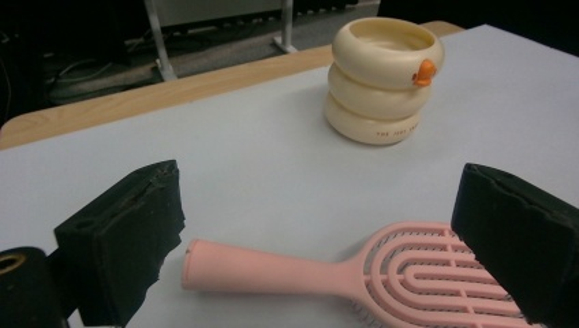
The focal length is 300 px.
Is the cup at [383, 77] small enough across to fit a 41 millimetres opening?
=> No.
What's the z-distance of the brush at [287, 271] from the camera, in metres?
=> 0.181 metres.
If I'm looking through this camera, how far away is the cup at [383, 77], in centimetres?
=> 25.2 centimetres.
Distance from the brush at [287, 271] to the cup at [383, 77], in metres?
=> 0.176 metres.
